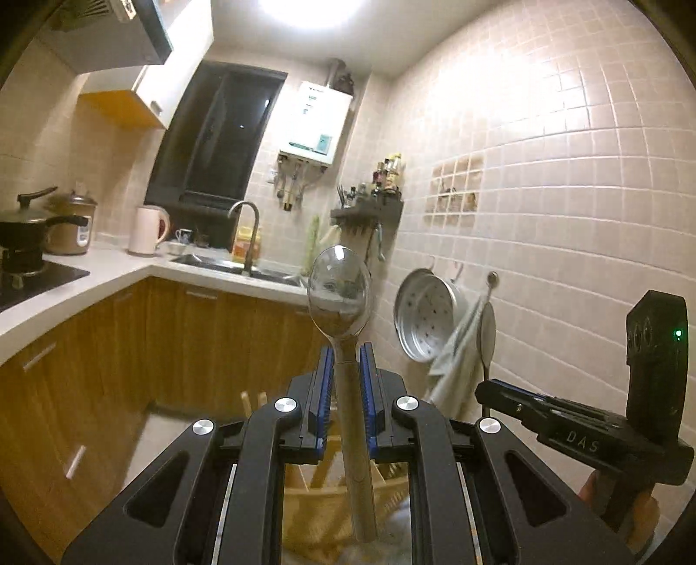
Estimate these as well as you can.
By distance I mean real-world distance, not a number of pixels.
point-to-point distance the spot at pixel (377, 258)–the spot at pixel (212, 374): 951 mm
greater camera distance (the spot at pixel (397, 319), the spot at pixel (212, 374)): the spot at pixel (212, 374)
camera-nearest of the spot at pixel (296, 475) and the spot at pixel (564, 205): the spot at pixel (296, 475)
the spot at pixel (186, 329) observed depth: 1023 mm
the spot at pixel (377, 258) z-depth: 1181 mm
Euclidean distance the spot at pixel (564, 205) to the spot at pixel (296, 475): 680 mm
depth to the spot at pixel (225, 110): 1372 mm
